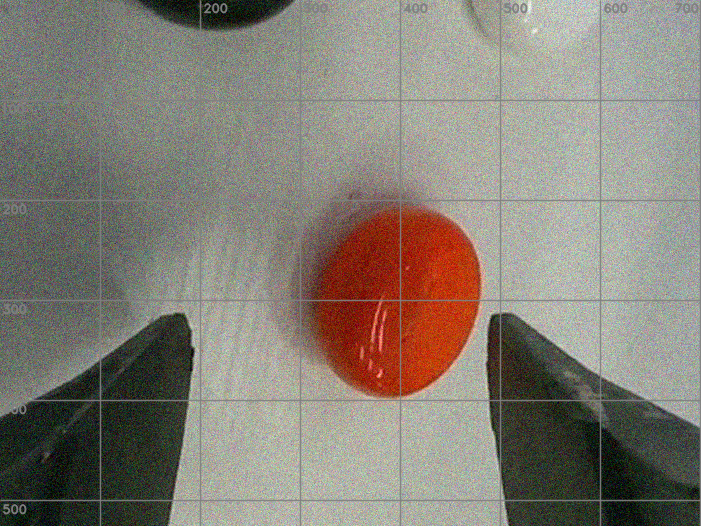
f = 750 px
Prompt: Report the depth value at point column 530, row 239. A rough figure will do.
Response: 9 inches

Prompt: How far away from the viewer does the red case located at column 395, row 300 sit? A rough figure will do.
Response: 7 inches

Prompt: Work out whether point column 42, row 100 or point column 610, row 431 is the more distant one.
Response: point column 42, row 100

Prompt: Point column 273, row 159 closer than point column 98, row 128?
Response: no

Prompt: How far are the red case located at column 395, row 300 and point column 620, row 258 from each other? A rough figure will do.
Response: 6 inches

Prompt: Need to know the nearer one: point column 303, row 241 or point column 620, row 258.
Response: point column 303, row 241

